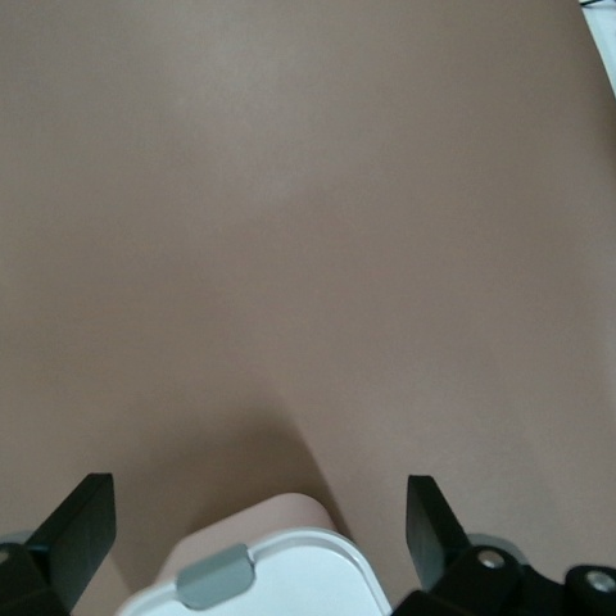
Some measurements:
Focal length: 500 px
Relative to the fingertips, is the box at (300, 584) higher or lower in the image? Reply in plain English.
In the image, the box at (300, 584) appears lower than the fingertips.
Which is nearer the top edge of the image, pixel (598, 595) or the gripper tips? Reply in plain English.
The gripper tips are nearer the top of the image than pixel (598, 595).
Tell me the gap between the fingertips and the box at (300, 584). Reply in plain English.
The box at (300, 584) is 29.8 centimetres away.
